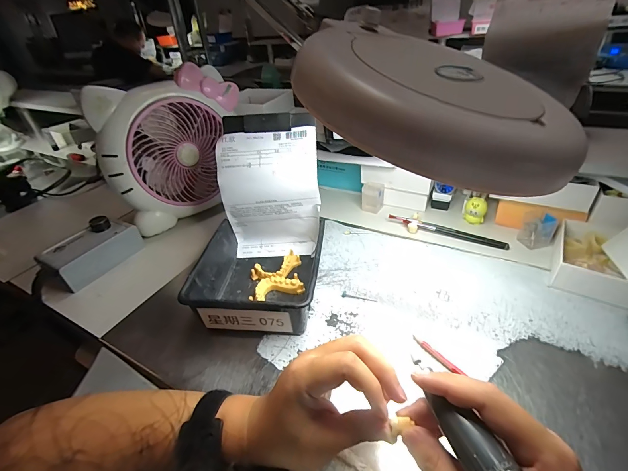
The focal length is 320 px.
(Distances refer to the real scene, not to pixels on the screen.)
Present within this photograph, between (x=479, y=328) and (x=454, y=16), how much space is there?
2116mm

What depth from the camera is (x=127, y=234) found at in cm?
55.1

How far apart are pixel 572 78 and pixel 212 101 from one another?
58.5 centimetres

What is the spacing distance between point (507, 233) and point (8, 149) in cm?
158.5

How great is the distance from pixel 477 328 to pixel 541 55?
1.356 feet

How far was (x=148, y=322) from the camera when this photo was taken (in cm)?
43.4

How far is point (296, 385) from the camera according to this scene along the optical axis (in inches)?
9.38

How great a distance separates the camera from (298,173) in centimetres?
45.1

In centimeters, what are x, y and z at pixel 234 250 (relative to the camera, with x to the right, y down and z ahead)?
(-13.1, 2.5, 52.3)

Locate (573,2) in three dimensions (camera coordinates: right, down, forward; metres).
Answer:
(0.369, -0.332, 0.452)

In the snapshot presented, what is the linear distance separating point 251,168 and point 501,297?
15.23 inches

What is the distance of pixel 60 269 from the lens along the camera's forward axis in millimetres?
460

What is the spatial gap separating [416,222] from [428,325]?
0.209 metres

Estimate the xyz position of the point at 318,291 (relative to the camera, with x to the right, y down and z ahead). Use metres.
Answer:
(0.007, 0.080, 0.458)

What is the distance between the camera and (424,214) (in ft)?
1.978

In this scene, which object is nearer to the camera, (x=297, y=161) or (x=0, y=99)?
(x=297, y=161)

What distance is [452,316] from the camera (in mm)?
403

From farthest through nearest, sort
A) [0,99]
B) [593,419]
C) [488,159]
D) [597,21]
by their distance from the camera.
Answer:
[0,99] > [597,21] > [593,419] > [488,159]

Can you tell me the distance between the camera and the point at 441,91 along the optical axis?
218 mm

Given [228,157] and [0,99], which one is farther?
[0,99]

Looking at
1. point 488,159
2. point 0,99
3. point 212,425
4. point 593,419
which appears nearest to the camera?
point 488,159

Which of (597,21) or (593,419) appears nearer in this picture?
(593,419)

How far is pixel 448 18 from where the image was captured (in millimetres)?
1883
